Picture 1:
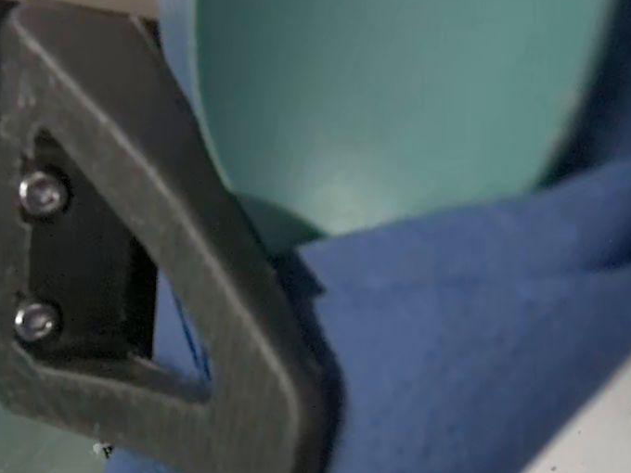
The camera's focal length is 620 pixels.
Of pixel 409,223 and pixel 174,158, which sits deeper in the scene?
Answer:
Looks like pixel 174,158.
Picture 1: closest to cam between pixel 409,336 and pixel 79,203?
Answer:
Looks like pixel 409,336.
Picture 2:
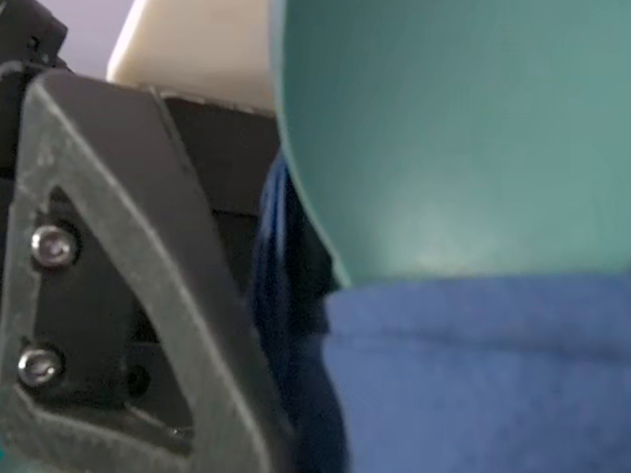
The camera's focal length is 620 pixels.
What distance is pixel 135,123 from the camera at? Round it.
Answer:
Looks like 10 centimeters.
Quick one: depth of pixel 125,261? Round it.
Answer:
8 centimeters or so.
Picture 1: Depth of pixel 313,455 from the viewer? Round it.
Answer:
Approximately 6 centimeters.
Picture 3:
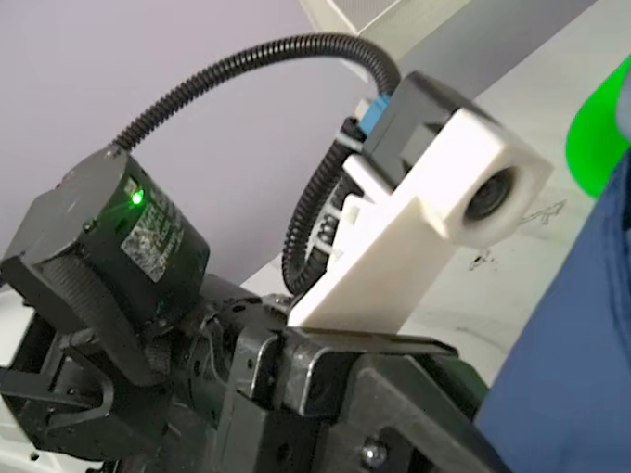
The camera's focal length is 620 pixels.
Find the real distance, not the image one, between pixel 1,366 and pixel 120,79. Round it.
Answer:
Looks like 35 centimeters.
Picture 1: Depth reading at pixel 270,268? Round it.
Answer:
7 centimeters.
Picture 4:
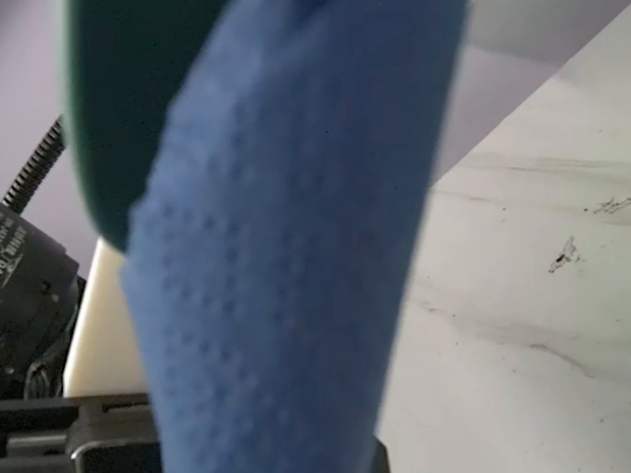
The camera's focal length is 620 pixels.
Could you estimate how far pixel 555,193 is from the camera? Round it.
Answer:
About 49 centimeters from the camera.
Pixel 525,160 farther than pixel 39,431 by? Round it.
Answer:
That's about 40 centimeters.
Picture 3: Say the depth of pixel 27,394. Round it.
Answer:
Roughly 27 centimeters.
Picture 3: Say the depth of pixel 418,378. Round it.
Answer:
I'd estimate 18 centimeters.
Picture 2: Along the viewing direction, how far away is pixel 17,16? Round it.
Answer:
Its depth is about 18 centimeters.
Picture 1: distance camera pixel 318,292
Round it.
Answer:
I'd say 6 centimeters.
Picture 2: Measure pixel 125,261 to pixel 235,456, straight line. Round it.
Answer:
Roughly 3 centimeters in a straight line.
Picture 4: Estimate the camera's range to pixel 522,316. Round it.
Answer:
Roughly 44 centimeters.
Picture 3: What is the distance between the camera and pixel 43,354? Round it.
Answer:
That's 29 centimeters.
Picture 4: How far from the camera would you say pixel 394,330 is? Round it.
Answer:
6 centimeters.
